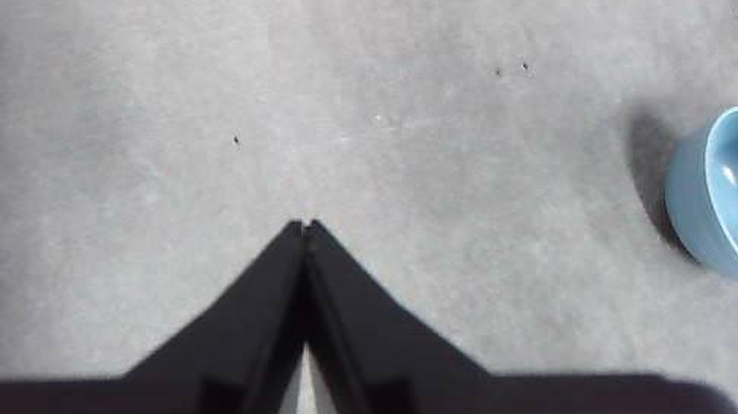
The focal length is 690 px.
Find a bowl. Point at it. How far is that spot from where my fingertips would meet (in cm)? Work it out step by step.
Where the fingertips would meet: at (309, 270), depth ≈ 12.3 cm
Bowl: at (734, 195), depth ≈ 49.1 cm
Ahead = object depth − fingertip depth = 49.1 − 12.3 = 36.8 cm
Right of the fingertips ≈ 30.3 cm
Down from the fingertips ≈ 3.5 cm
Total distance = √(ahead² + right² + down²) = √(36.8² + 30.3² + 3.5²) = 47.8 cm
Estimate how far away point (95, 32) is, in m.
0.36
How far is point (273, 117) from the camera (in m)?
0.38
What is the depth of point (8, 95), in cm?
33.1
